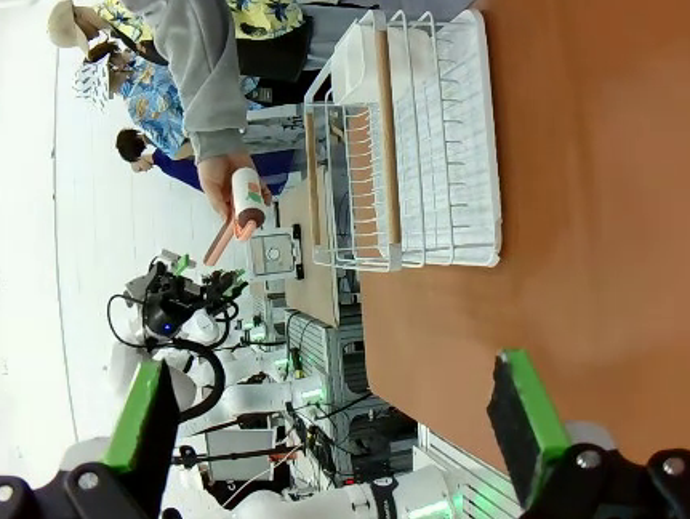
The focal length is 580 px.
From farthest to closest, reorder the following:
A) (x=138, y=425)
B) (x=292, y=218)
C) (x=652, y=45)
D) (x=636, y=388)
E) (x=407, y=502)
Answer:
(x=292, y=218)
(x=407, y=502)
(x=636, y=388)
(x=652, y=45)
(x=138, y=425)

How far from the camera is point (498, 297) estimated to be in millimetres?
694

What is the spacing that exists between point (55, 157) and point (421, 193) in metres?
2.997

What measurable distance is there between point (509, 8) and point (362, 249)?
2.297 ft

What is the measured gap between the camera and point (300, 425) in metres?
2.454

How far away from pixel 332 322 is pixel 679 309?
181.6 cm

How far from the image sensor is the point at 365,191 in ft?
3.893

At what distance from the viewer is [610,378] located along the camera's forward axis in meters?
0.496

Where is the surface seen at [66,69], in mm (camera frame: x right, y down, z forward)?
(-1732, -1157, 3171)

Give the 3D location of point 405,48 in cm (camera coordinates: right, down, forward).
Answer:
(7.2, -24.7, 64.8)

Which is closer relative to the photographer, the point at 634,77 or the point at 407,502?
the point at 634,77

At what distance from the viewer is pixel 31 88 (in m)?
3.104

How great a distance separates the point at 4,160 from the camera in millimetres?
3048

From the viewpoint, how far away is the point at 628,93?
0.441 m

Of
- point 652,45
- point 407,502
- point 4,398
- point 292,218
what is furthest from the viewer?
point 4,398

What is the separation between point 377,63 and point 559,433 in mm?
598

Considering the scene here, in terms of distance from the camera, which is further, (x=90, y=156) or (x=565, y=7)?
(x=90, y=156)

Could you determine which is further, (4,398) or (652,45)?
(4,398)

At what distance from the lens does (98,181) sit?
10.578 ft

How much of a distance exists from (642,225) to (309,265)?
1993 millimetres

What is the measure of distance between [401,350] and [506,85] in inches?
21.77

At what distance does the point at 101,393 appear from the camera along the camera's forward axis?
3.196 m

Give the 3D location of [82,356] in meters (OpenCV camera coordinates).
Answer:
(-1.551, 0.589, 3.167)
